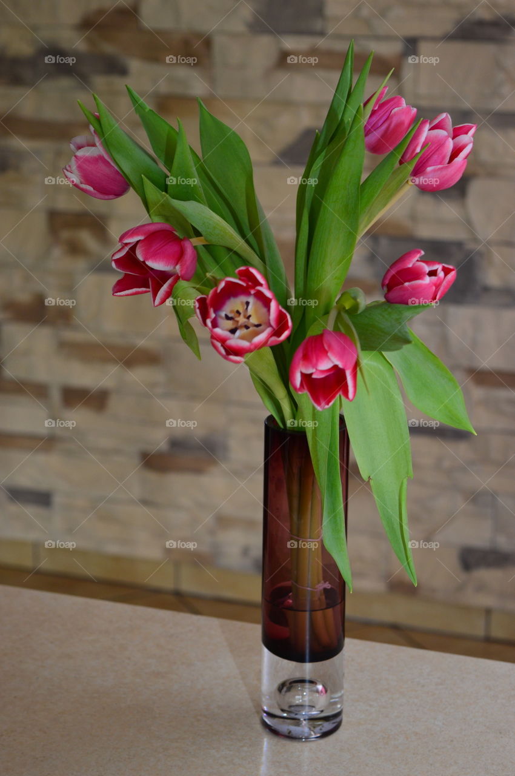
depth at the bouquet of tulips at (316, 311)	102 cm
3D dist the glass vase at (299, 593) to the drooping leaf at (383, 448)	14 cm
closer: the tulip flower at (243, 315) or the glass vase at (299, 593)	The tulip flower
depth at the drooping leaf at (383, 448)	102 cm
